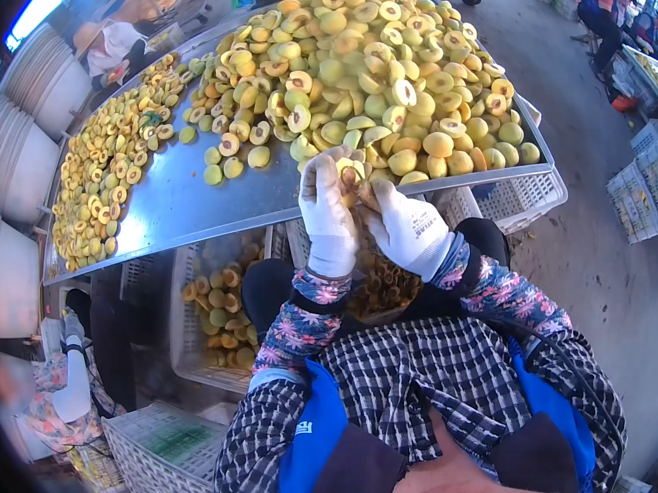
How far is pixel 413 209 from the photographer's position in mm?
294

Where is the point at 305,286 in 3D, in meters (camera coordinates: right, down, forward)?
(-0.028, 0.048, 0.315)

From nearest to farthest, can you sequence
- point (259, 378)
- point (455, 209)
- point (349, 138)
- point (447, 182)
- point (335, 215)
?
point (335, 215) → point (259, 378) → point (447, 182) → point (349, 138) → point (455, 209)

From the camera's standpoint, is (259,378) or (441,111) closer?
(259,378)

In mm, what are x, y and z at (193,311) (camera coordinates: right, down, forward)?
(-460, 218, 784)

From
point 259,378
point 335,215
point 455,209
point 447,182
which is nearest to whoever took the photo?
point 335,215

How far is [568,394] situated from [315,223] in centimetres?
32.5

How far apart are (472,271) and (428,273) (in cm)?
5.9

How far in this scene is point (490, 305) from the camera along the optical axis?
289 millimetres

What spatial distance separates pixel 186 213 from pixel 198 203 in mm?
47

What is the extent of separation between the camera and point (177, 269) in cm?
74.2

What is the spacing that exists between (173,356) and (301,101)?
2.663 feet

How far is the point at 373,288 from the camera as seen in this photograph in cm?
70.1

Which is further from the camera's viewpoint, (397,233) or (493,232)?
(493,232)

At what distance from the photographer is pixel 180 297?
2.440 feet

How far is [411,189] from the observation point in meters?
0.452

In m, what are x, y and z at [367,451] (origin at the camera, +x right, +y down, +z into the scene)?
(0.024, 0.158, 0.155)

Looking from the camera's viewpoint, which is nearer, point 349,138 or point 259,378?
point 259,378

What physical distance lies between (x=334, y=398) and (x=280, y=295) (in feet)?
0.942

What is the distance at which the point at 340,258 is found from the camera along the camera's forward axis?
308 mm

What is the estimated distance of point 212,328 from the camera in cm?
74.6

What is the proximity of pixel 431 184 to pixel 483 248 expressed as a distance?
155 mm

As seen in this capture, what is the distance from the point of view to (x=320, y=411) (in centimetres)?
22.5
